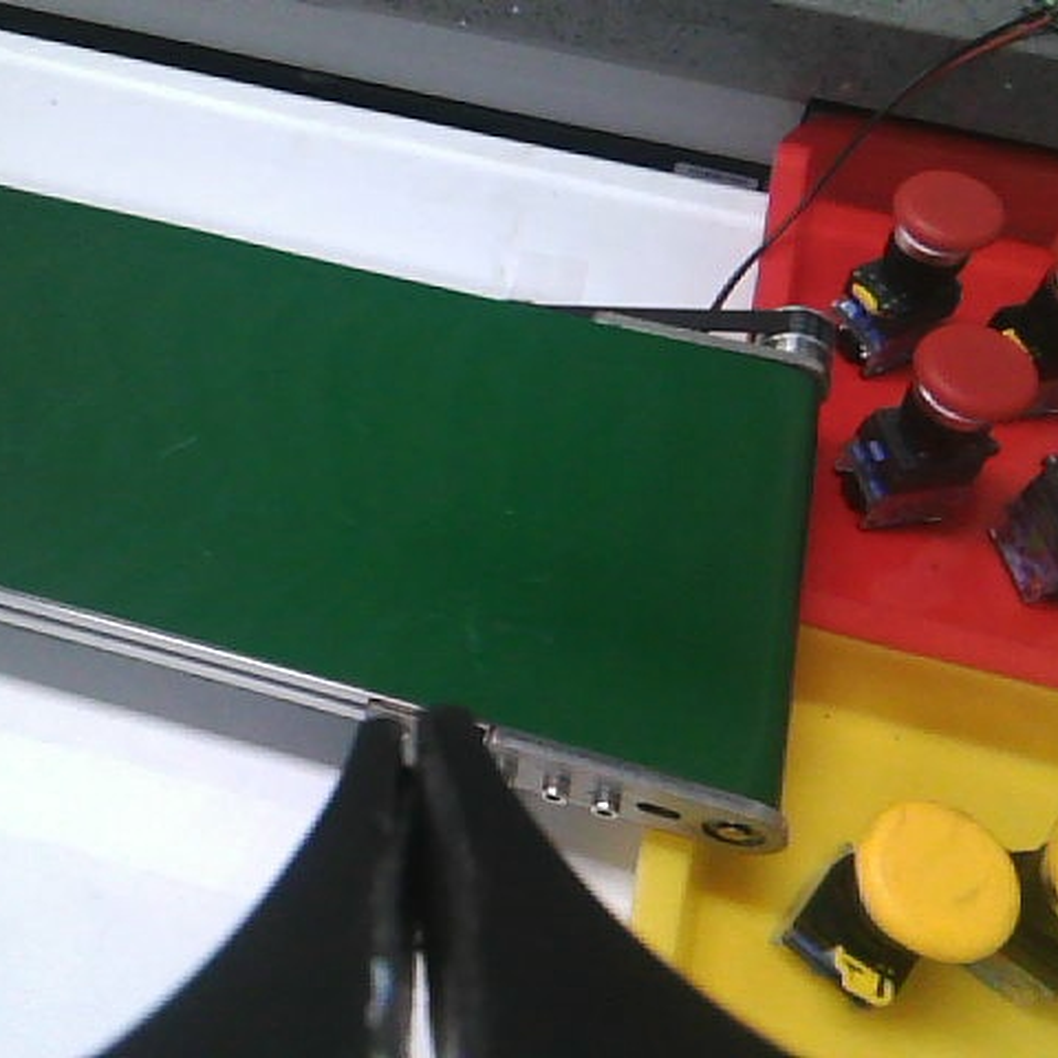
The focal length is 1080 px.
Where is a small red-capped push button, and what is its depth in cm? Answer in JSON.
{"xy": [948, 210], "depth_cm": 38.8}
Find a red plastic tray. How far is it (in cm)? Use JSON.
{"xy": [924, 589], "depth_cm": 39.1}
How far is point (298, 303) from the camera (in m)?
0.366
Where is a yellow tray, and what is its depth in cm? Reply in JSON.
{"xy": [889, 726], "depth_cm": 36.3}
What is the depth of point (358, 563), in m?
0.316
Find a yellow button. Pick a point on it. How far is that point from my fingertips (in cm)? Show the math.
Where the fingertips would meet: at (432, 801), depth ≈ 11.7 cm
Yellow button: at (937, 887), depth ≈ 26.0 cm
Forward = object depth − fingertip depth = 26.0 − 11.7 = 14.3 cm
Right of the fingertips ≈ 12.3 cm
Down from the fingertips ≈ 5.9 cm
Distance = √(forward² + right² + down²) = √(14.3² + 12.3² + 5.9²) = 19.8 cm
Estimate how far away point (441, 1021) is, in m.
0.071
